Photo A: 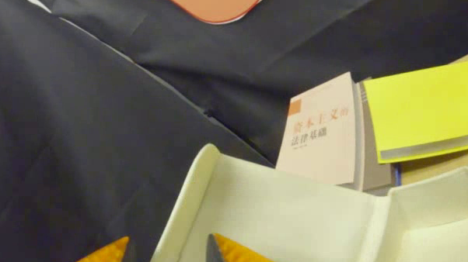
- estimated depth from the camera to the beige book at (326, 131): 18 inches.
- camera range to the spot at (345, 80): 19 inches.
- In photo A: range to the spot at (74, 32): 27 inches.
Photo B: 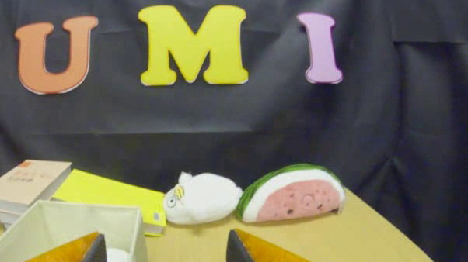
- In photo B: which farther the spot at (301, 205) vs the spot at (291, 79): The spot at (291, 79).
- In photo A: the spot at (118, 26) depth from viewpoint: 27 inches.
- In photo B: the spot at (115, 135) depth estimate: 29 inches.
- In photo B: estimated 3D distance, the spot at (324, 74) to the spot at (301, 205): 22 inches.
